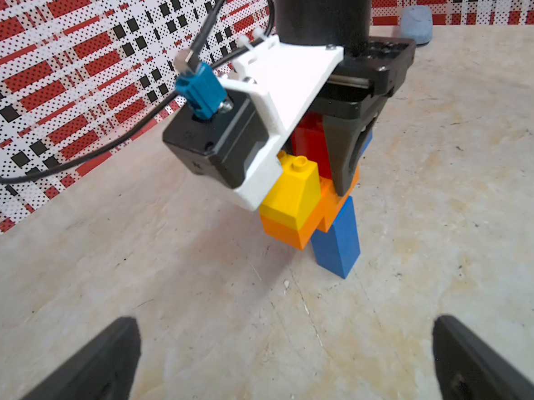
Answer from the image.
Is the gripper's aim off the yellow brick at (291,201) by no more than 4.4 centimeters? Yep
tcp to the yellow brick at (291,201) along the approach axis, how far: 9.2 centimeters
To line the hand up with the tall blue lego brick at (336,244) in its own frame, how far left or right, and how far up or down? Right by 4.7 centimeters, down by 9.2 centimeters
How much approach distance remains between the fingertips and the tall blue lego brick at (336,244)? 14.0 centimeters
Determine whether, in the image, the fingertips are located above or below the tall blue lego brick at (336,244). Below
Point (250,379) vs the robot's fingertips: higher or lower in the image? Lower
